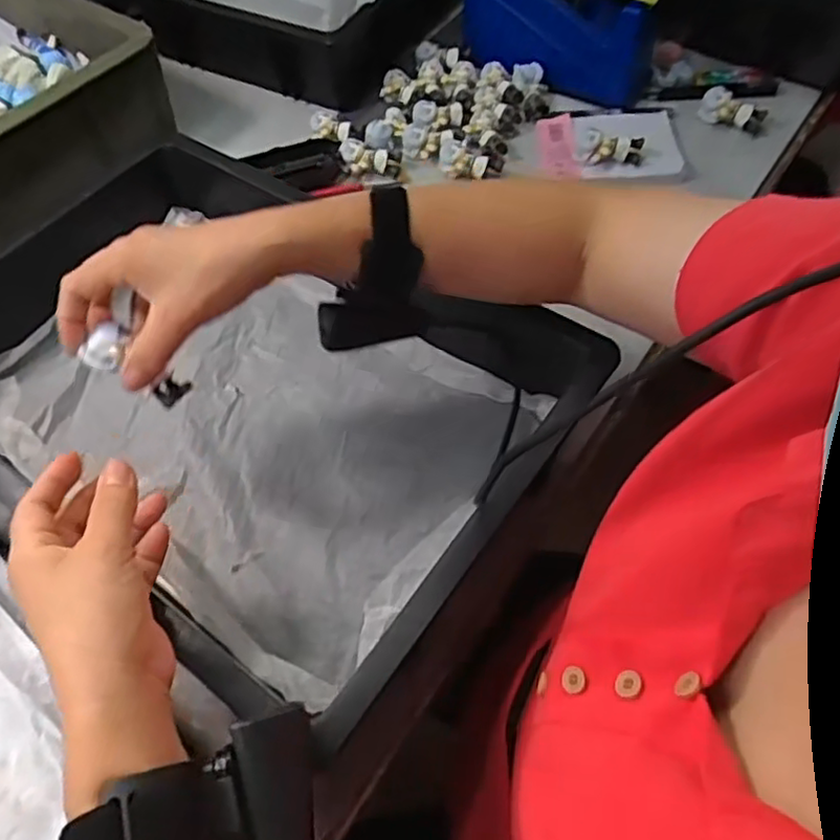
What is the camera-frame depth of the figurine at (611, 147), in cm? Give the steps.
Edges: (578, 145), (642, 155)
Actual size across the line of sight ≈ 6.1 cm
Apparent size = sqrt((642 - 578)^2 + (155 - 145)^2) = 65 px
Focal length ≈ 680 px
Distance = focal length * actual size / apparent size = 680 * 6.1 / 65 = 63.8 cm
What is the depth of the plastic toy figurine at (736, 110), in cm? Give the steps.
Edges: (701, 99), (763, 123)
Actual size across the line of sight ≈ 6.2 cm
Apparent size = sqrt((763 - 701)^2 + (123 - 99)^2) = 66 px
Distance = focal length * actual size / apparent size = 680 * 6.2 / 66 = 63.9 cm
